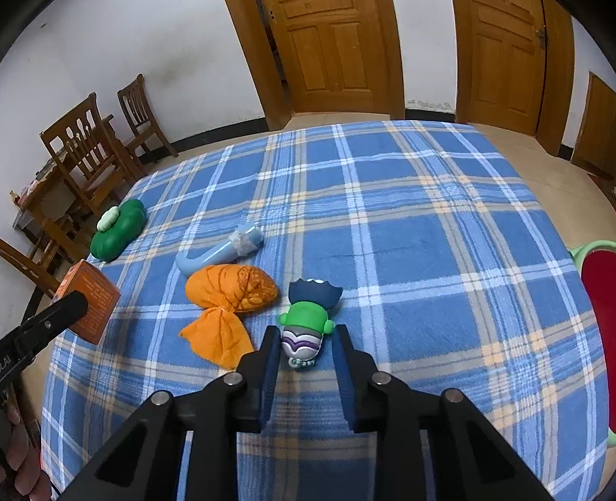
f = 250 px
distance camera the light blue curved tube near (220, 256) ~16.5 cm
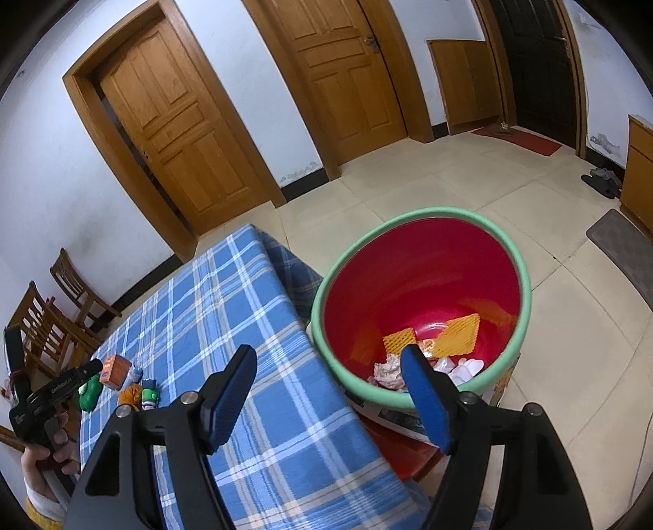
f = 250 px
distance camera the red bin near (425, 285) ~39.7 cm
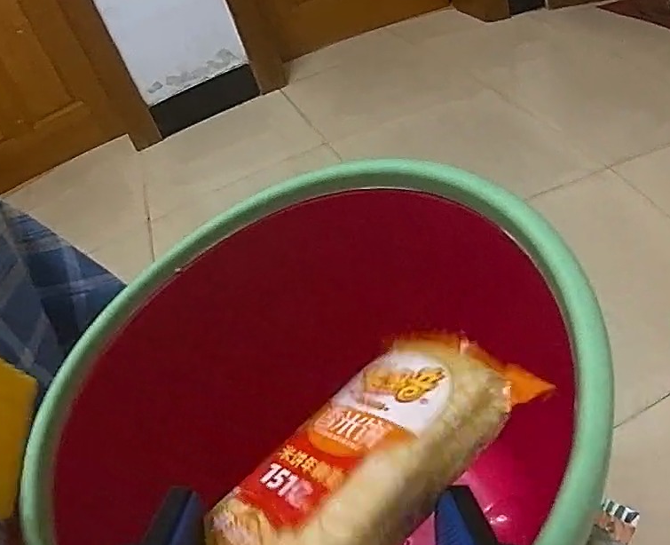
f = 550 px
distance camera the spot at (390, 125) ~140.2 cm
